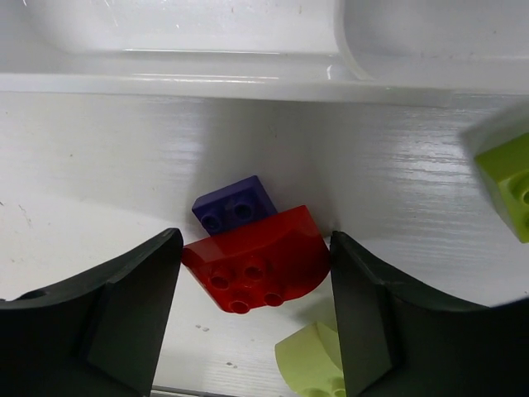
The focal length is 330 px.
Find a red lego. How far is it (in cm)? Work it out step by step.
Pixel: (267, 262)
Edges: (202, 285), (324, 243)
Apparent size = √((324 - 202)² + (285 - 243)²) = 129 px
Physical size ≈ 5.3 cm
Depth = focal length × physical size / apparent size = 330 × 5.3 / 129 = 13.6 cm
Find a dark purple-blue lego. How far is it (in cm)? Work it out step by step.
Pixel: (243, 203)
Edges: (199, 219), (266, 194)
Apparent size = √((266 - 199)² + (219 - 194)²) = 72 px
Physical size ≈ 3.0 cm
Depth = focal length × physical size / apparent size = 330 × 3.0 / 72 = 13.8 cm
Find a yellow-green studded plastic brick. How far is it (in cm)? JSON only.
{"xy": [307, 356], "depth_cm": 15.3}
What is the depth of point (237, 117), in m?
0.125
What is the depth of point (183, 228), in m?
0.160
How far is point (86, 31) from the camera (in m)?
0.113
